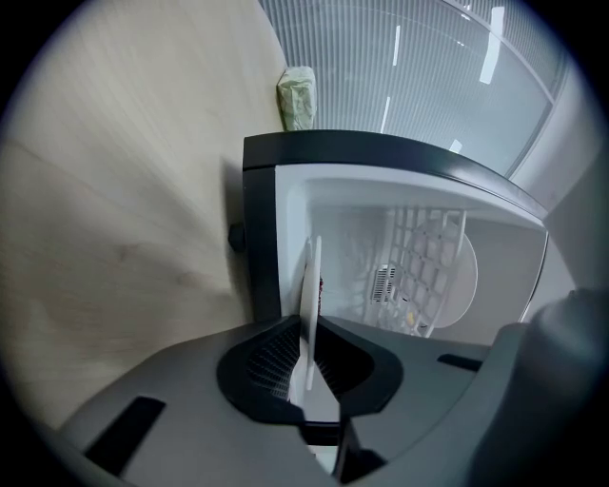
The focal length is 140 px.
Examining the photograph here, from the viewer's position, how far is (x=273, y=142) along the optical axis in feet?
0.232

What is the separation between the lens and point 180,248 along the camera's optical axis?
0.208ft

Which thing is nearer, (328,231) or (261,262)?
(261,262)

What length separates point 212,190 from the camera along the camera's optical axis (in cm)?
8.6

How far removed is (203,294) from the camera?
79mm

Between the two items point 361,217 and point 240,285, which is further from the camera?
point 361,217

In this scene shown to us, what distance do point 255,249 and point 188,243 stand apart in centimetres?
4.0

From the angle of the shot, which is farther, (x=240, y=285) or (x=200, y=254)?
(x=240, y=285)

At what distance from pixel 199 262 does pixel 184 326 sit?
0.039 metres

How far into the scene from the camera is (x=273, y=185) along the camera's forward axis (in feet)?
0.257

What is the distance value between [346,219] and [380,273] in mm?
146

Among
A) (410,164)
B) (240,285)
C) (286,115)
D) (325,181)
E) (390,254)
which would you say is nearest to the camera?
(410,164)

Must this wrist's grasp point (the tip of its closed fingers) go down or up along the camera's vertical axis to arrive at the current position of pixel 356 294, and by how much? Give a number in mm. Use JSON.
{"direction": "down", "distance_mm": 62}

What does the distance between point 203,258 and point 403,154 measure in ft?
0.449

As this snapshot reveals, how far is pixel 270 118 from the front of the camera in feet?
0.576

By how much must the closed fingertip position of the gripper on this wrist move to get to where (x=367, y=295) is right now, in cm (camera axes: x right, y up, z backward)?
(14.6, -6.6, -20.5)

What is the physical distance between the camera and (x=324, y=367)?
0.269ft

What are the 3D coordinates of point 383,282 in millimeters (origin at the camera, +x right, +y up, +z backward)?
(185, -88, -303)

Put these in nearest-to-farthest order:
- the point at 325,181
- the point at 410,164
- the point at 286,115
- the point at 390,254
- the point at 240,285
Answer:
the point at 410,164, the point at 325,181, the point at 240,285, the point at 286,115, the point at 390,254

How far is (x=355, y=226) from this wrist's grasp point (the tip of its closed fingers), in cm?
21.2

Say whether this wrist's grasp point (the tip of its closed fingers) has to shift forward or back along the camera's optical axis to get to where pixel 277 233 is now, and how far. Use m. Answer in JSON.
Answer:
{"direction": "back", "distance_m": 0.024}

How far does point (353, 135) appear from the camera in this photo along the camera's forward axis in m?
0.066

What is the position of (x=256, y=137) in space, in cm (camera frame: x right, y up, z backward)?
(-2.7, 6.4, -7.1)

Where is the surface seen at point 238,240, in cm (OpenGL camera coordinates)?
(-5.0, 0.4, -10.5)

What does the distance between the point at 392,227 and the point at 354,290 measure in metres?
0.162

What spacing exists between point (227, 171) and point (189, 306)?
0.328 feet

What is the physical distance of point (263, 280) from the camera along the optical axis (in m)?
0.096
